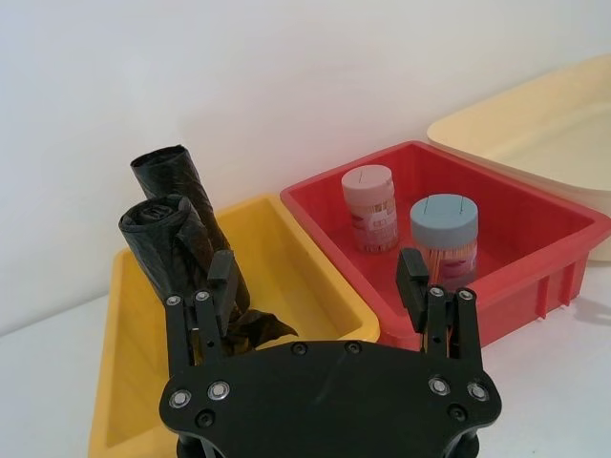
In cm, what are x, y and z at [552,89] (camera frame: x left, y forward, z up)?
(-37.8, 56.7, 21.5)

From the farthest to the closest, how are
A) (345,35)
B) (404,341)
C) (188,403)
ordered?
(345,35) > (404,341) > (188,403)

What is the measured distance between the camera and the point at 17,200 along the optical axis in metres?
0.367

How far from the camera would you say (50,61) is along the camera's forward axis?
0.329m

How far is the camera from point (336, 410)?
0.099m

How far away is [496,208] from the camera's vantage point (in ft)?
1.223

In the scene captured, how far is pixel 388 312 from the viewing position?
0.812 ft

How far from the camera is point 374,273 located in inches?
15.72

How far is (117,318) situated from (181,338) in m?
0.208

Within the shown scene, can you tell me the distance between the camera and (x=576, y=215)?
0.966 feet

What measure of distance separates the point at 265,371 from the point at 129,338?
24.6 centimetres

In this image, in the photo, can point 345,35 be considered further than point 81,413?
Yes

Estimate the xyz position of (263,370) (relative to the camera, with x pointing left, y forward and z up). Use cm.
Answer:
(1.2, 11.0, -4.1)

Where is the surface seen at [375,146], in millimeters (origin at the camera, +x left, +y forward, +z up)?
(-96, 509, 114)

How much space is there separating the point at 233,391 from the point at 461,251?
0.790ft

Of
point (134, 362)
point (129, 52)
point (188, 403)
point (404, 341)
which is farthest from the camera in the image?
point (129, 52)

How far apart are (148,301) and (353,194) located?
242 mm

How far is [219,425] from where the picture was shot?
0.316 ft

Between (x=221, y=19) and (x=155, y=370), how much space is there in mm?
341

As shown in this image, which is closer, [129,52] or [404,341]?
[404,341]

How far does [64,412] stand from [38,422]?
0.87 inches

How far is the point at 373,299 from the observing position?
26.0 cm

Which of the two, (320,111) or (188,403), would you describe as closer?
(188,403)
